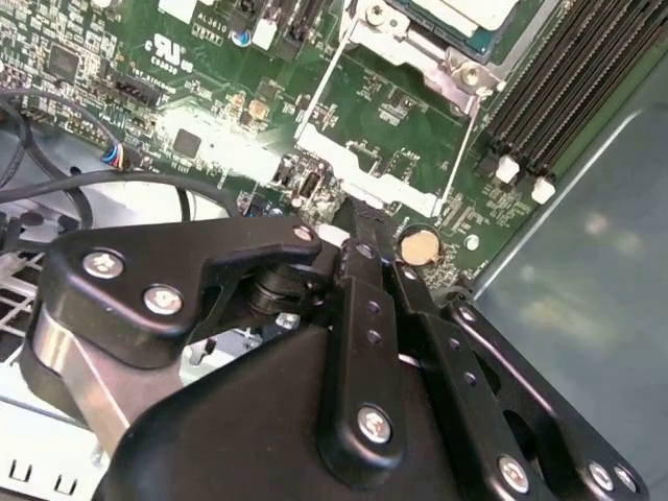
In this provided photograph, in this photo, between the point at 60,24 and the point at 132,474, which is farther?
the point at 60,24

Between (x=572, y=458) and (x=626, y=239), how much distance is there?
0.132 metres

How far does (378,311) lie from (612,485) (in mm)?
56

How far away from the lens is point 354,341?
0.256ft

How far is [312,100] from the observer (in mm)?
180

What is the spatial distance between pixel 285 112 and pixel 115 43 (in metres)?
0.075

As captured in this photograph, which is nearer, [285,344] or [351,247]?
[285,344]

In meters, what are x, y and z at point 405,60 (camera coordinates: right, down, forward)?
(0.030, -0.076, 0.166)

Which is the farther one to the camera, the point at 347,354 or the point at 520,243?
the point at 520,243

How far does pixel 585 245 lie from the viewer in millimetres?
185

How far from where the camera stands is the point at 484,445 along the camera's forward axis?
0.068 m

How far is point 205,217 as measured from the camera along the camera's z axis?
221 mm

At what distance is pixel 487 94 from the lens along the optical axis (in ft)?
0.572

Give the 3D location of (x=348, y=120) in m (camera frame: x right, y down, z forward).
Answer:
(0.007, -0.057, 0.185)

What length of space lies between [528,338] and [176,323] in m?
0.197

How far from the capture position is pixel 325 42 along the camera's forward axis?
0.169m

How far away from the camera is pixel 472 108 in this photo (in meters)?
0.180

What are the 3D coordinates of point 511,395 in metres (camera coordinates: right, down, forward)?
(0.044, 0.036, 0.101)

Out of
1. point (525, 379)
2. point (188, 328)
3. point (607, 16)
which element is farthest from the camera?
point (607, 16)

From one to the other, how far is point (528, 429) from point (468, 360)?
0.024m

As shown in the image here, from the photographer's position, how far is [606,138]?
0.181 m

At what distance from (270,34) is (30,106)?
0.117m

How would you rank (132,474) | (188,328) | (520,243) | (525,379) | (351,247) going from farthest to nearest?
(520,243) → (351,247) → (525,379) → (188,328) → (132,474)
